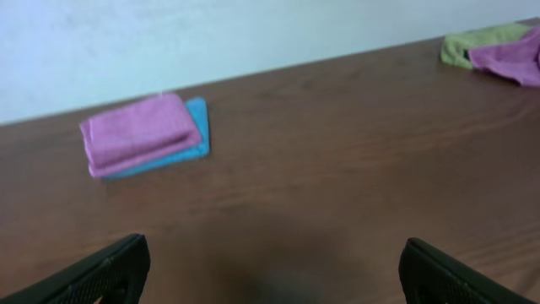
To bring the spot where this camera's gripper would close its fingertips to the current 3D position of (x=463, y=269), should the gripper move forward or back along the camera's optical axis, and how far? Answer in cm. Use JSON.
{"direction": "back", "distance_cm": 2.6}

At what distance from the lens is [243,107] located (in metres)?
0.517

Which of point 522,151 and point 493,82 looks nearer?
point 522,151

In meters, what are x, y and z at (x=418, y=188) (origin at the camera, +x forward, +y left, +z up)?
(0.354, -0.189, -0.047)

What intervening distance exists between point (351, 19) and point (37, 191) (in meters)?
0.690

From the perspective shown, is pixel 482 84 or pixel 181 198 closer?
pixel 181 198

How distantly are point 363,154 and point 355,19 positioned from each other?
406mm

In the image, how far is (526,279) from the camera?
265mm

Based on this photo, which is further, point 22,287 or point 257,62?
point 257,62

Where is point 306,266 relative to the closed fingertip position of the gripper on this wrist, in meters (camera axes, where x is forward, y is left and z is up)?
(0.190, -0.037, -0.085)

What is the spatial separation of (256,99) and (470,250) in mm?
405

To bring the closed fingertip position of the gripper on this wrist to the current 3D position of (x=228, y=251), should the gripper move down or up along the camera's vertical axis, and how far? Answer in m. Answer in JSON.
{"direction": "down", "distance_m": 0.075}

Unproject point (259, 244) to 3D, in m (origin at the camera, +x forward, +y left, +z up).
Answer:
(0.306, 0.014, -0.103)

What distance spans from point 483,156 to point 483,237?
5.78 inches

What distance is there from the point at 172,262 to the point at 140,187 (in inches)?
5.22

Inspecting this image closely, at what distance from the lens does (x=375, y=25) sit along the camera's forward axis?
0.675m

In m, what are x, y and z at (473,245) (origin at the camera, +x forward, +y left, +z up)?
(0.293, -0.218, -0.100)

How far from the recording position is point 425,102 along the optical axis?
19.76 inches

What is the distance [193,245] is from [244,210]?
0.071 m

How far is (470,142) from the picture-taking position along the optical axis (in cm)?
41.5

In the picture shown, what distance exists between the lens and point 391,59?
644mm

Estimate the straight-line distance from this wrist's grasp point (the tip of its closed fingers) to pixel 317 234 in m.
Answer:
0.232

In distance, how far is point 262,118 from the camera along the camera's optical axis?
487mm

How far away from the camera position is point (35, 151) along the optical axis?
0.447 metres

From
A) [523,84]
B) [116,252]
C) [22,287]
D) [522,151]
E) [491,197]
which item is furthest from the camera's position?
[523,84]

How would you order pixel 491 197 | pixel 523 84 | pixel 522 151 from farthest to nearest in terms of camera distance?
pixel 523 84
pixel 522 151
pixel 491 197

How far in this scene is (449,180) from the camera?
0.362 m
